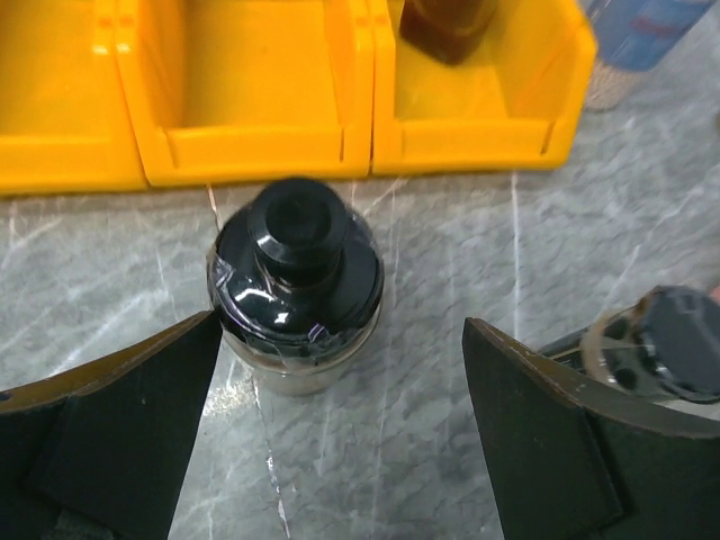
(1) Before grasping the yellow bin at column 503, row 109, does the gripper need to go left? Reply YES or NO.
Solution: NO.
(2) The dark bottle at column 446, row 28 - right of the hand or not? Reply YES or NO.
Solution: YES.
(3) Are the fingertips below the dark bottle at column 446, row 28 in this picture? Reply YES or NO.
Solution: YES.
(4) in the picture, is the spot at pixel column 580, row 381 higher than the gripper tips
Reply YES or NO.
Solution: NO.
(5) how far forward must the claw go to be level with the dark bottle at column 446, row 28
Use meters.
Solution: 0.232 m.
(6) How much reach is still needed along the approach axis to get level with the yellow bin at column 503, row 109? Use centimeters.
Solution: 20.5 cm.
